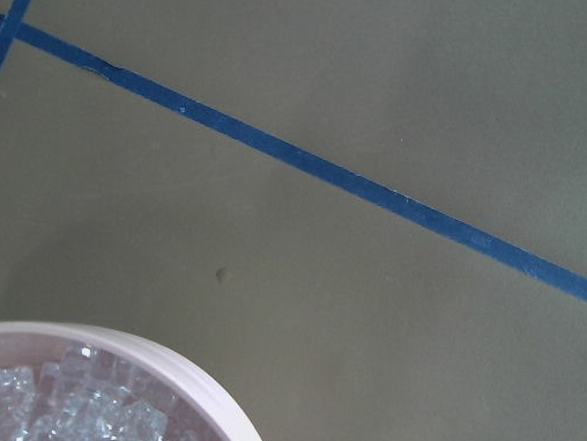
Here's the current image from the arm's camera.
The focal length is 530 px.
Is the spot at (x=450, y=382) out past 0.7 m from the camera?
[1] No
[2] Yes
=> [1]
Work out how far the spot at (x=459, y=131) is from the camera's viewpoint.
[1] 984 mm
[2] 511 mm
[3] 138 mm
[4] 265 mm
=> [4]
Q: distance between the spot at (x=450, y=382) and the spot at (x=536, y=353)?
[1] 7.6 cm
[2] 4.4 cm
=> [2]
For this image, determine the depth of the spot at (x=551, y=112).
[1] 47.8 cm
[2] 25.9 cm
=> [2]
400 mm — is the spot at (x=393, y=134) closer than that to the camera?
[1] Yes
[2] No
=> [1]
